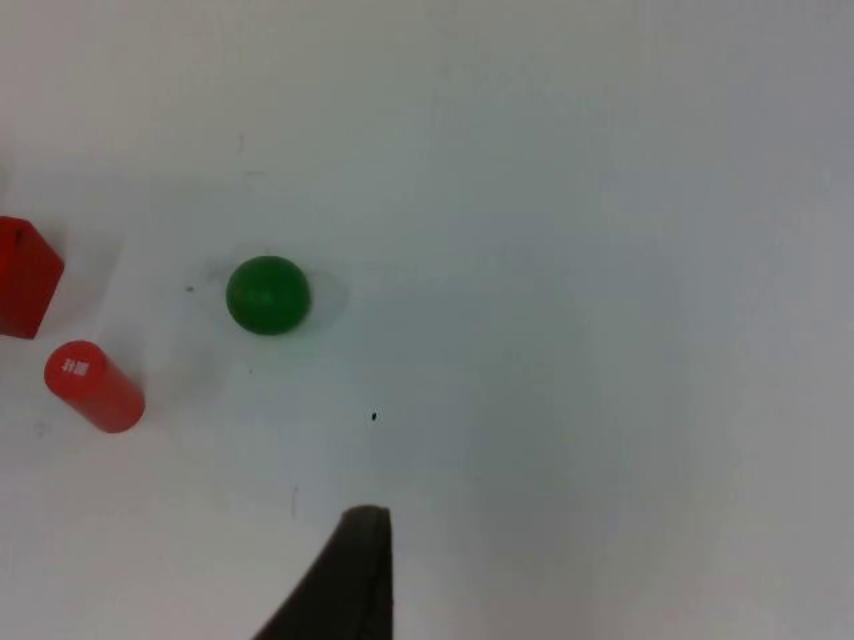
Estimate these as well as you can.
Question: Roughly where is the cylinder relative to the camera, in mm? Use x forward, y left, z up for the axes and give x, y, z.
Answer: (384, 155, -21)

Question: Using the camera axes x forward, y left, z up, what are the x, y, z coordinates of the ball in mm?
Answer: (431, 83, 25)

